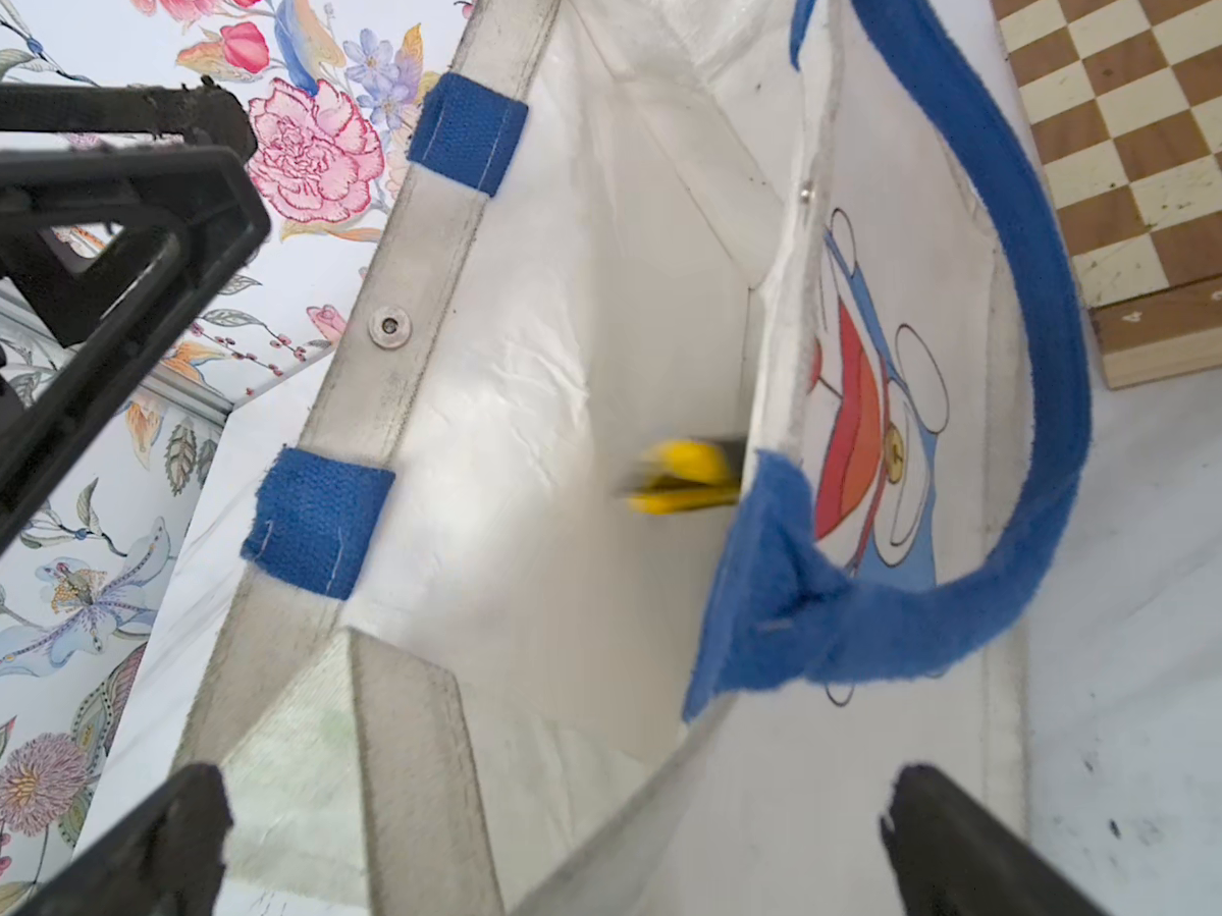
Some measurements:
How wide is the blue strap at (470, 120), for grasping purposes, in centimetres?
4 centimetres
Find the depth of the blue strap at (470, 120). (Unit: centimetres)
26 centimetres
